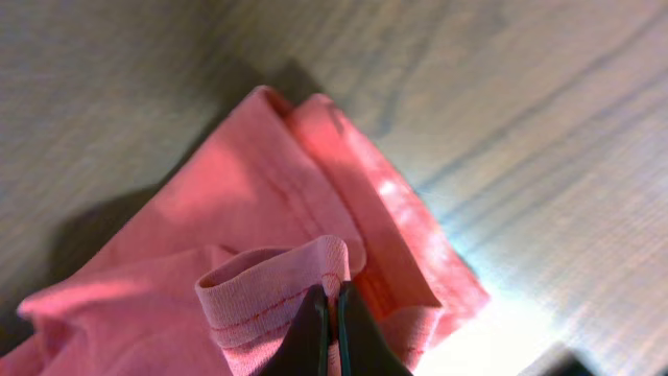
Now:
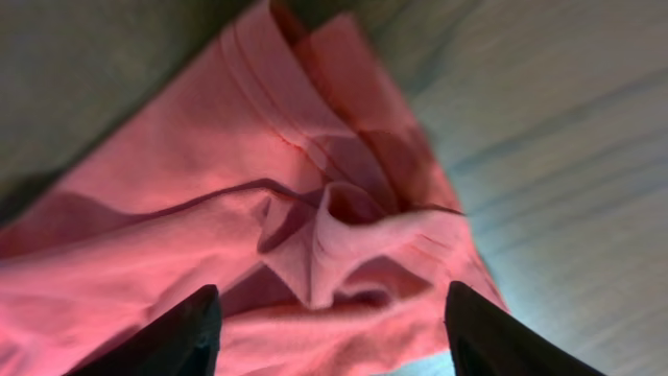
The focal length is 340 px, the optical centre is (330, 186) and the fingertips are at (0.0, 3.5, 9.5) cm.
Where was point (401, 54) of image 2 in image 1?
[365, 111]
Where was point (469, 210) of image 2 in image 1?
[440, 218]
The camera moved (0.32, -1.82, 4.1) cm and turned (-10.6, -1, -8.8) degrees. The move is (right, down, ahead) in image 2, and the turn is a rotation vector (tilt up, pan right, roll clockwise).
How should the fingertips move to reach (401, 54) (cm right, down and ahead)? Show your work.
Same point in image 1: (365, 111)
Lens distortion: small
Without the rotation = (365, 111) rotated by (10.6, 1, 8.8) degrees = (390, 49)
Disparity in x = 390 − 401 = -11 px
Pixels from centre = 390 − 330 = 60 px
Depth = (focal length × move right − pixels from centre × move ahead) ÷ disparity = (340 × 0.32 − 60 × 4.1) ÷ (-11) = (108.8 − 246) ÷ (-11) = -137.2 ÷ (-11) = 12.5 cm
Right of the camera = (x − centre x) × depth ÷ focal length = (401 − 330) × 12.5 ÷ 340 = 2.6 cm
Down from the camera = (y − centre y) × depth ÷ focal length = (54 − 186) × 12.5 ÷ 340 = -4.9 cm
Offset = (right, down, depth) − fingertips = (2.6, -4.9, 12.5) − (0.0, 3.5, 9.5) = (2.6, -8.4, 3.0) cm
Between the fingers? no
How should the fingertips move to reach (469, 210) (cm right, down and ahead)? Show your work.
Same point in image 1: (440, 218)
Lens distortion: small
Without the rotation = (440, 218) rotated by (10.6, 1, 8.8) degrees = (445, 172)
Disparity in y = 172 − 210 = -38 px
Pixels from centre = 172 − 186 = -14 px
Depth = (focal length × move down − pixels from centre × move ahead) ÷ disparity = (340 × (-1.82) − (-14) × 4.1) ÷ (-38) = (-618.8 − (-57.4)) ÷ (-38) = -561.4 ÷ (-38) = 14.8 cm
Right of the camera = (x − centre x) × depth ÷ focal length = (469 − 330) × 14.8 ÷ 340 = 6.1 cm
Down from the camera = (y − centre y) × depth ÷ focal length = (210 − 186) × 14.8 ÷ 340 = 1.0 cm
Offset = (right, down, depth) − fingertips = (6.1, 1.0, 14.8) − (0.0, 3.5, 9.5) = (6.1, -2.5, 5.3) cm
Between the fingers? no
